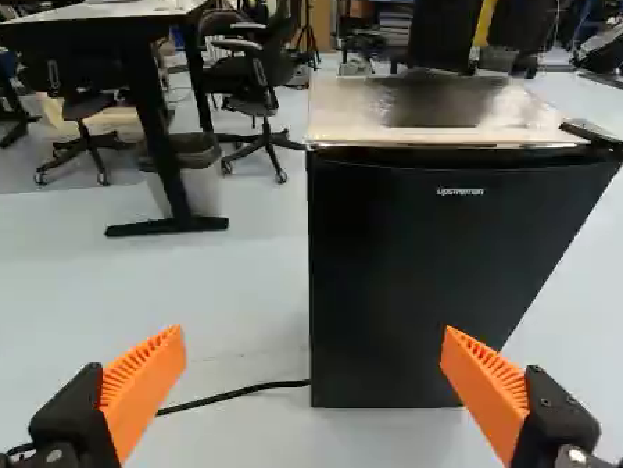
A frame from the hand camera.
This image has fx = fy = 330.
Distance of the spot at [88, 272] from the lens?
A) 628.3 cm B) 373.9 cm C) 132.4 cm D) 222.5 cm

C) 132.4 cm

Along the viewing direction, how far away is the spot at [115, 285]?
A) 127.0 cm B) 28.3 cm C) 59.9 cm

A) 127.0 cm

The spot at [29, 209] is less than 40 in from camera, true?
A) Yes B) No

B) No

